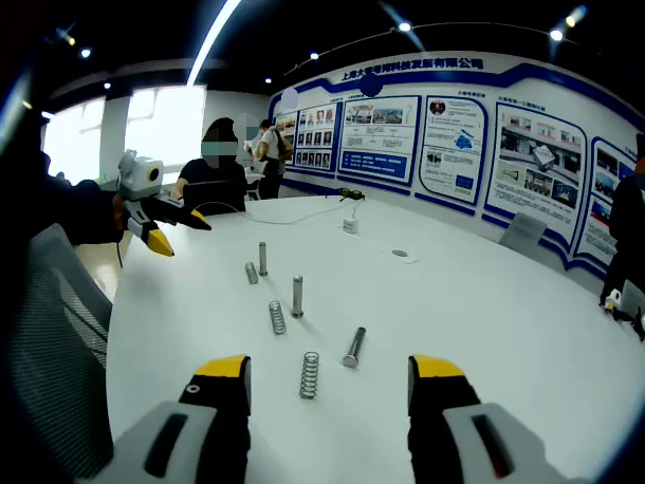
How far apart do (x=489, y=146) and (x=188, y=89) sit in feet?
16.58

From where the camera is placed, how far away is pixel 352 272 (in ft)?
1.34

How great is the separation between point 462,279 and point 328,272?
298 mm

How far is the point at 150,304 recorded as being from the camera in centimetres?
24.9

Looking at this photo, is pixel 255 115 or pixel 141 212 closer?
pixel 141 212

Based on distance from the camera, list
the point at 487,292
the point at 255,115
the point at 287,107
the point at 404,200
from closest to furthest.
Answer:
1. the point at 487,292
2. the point at 404,200
3. the point at 287,107
4. the point at 255,115

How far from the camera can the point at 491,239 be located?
1637 mm

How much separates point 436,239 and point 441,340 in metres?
0.50

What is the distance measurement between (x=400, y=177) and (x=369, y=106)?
104.1 centimetres

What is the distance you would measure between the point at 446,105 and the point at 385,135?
85.2cm

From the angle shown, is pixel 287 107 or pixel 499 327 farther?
pixel 287 107

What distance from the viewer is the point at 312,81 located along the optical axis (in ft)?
10.32

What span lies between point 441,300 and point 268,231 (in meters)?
0.44

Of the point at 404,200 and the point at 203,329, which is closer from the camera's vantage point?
the point at 203,329

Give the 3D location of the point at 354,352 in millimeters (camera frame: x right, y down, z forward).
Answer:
(33, 115, 210)

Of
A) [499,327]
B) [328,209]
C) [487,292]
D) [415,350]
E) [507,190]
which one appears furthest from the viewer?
[507,190]

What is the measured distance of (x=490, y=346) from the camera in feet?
0.73

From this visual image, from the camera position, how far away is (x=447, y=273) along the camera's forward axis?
438 millimetres

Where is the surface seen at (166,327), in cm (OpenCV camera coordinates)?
(-20.1, 10.5, 21.8)

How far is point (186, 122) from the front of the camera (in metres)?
3.41

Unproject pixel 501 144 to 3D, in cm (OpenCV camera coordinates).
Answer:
(157.6, -90.7, 136.1)

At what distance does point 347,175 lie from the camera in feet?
9.77

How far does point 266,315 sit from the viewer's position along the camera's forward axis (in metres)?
0.28
